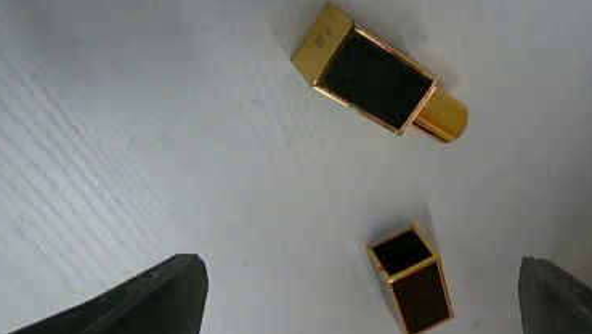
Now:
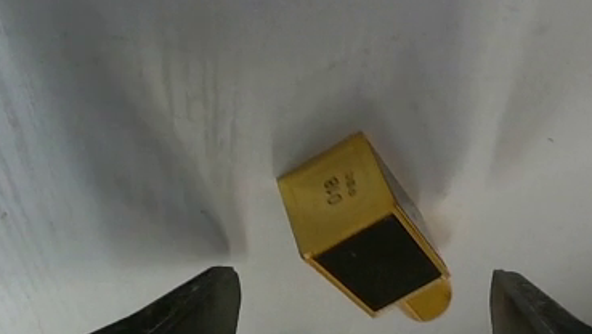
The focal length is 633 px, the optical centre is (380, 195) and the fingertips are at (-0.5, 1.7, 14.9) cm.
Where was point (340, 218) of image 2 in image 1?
[325, 52]
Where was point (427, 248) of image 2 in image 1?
[401, 56]
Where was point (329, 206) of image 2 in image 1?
[319, 50]
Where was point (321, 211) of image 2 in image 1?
[316, 56]
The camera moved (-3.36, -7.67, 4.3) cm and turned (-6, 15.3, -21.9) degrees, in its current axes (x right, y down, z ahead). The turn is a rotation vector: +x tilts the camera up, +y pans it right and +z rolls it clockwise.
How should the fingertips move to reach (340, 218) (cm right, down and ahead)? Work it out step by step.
In image 1: (325, 52)
Lens distortion: small
With the camera's turn undone = (325, 52) rotated by (6, -15.3, 21.9) degrees = (223, -72)
Shift in y = -72 − 218 = -290 px
Pixels from centre = -72 − 195 = -267 px
Depth = (focal length × move down − pixels from centre × move ahead) / shift = (633 × (-7.67) − (-267) × 4.3) / (-290) = (-4855.11 − (-1148.1)) / (-290) = -3707.01 / (-290) = 12.8 cm
Right of the camera = (x − centre x) × depth / focal length = (340 − 380) × 12.8 / 633 = -0.8 cm
Down from the camera = (y − centre y) × depth / focal length = (218 − 195) × 12.8 / 633 = 0.5 cm
From the fingertips = (right, down, depth) − fingertips = (-0.8, 0.5, 12.8) − (-0.5, 1.7, 14.9) = (-0.3, -1.2, -2.1) cm
Would closing now pinch that exact spot? no
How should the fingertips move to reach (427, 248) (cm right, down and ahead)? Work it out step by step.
In image 1: (401, 56)
Lens distortion: small
With the camera's turn undone = (401, 56) rotated by (6, -15.3, 21.9) degrees = (298, -31)
Shift in y = -31 − 248 = -279 px
Pixels from centre = -31 − 195 = -226 px
Depth = (focal length × move down − pixels from centre × move ahead) / shift = (633 × (-7.67) − (-226) × 4.3) / (-279) = (-4855.11 − (-971.8)) / (-279) = -3883.31 / (-279) = 13.9 cm
Right of the camera = (x − centre x) × depth / focal length = (427 − 380) × 13.9 / 633 = 1.0 cm
Down from the camera = (y − centre y) × depth / focal length = (248 − 195) × 13.9 / 633 = 1.2 cm
From the fingertips = (right, down, depth) − fingertips = (1.0, 1.2, 13.9) − (-0.5, 1.7, 14.9) = (1.5, -0.5, -1.0) cm
Would closing now pinch that exact spot? maybe
